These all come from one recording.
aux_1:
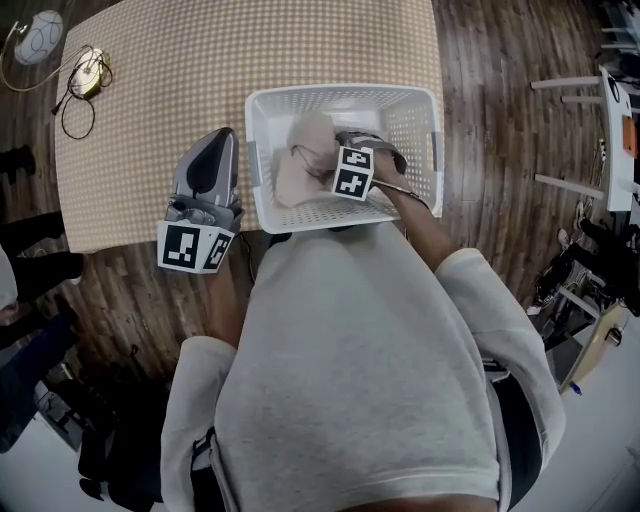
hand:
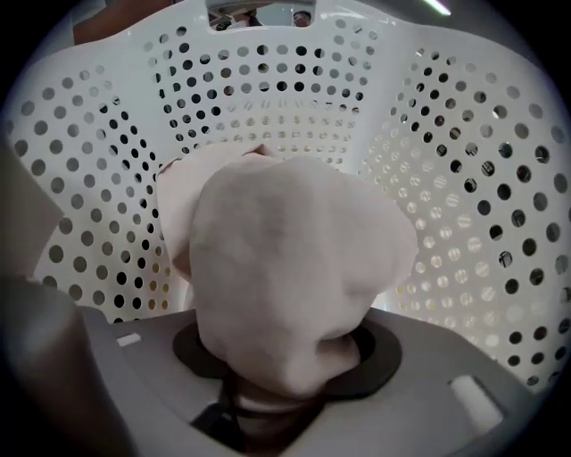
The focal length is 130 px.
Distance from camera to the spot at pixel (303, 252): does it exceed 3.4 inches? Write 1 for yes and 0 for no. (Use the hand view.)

0

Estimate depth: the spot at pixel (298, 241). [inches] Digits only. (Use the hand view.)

2.2

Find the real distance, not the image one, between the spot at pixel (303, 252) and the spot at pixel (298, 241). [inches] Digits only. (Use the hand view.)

0.2

